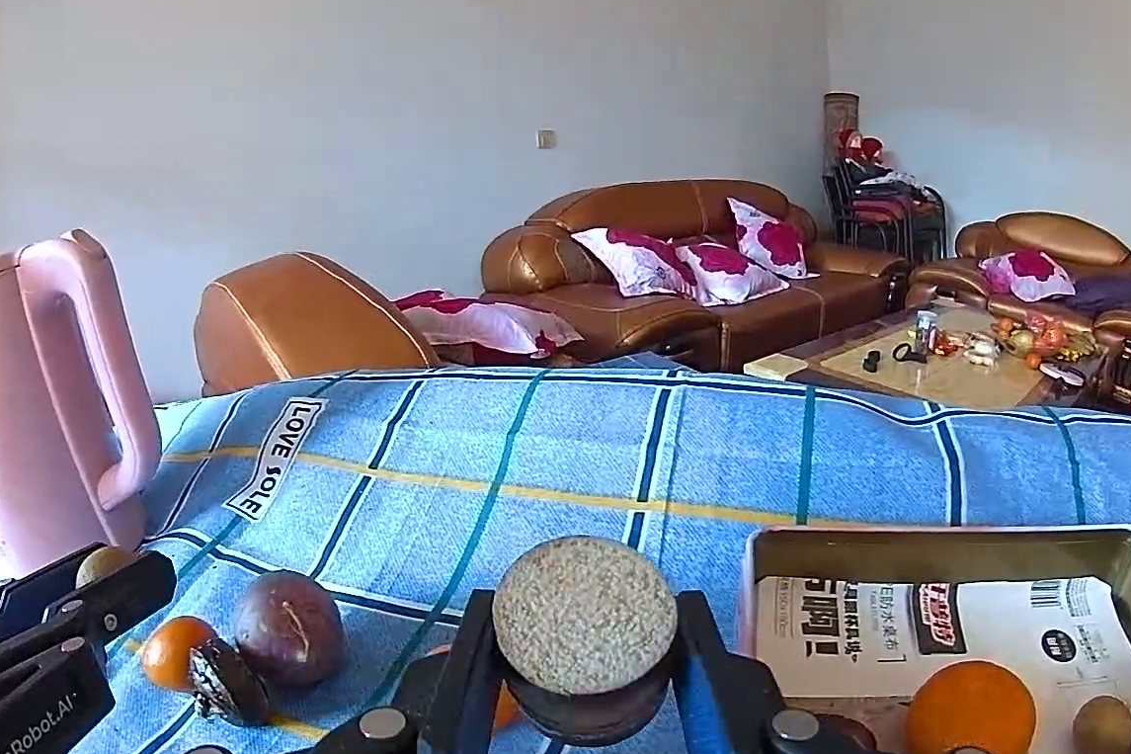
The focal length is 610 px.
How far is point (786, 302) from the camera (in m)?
2.337
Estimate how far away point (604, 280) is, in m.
2.259
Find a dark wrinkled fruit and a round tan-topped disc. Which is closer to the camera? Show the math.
Dark wrinkled fruit: at (226, 686), depth ~ 18.7 cm
Round tan-topped disc: at (583, 610), depth ~ 10.3 cm
Depths: 10.3 < 18.7
Answer: round tan-topped disc
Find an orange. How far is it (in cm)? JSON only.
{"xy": [972, 704], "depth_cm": 14.9}
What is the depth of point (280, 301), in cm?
105.3
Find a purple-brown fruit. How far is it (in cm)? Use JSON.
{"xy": [286, 619], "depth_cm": 20.6}
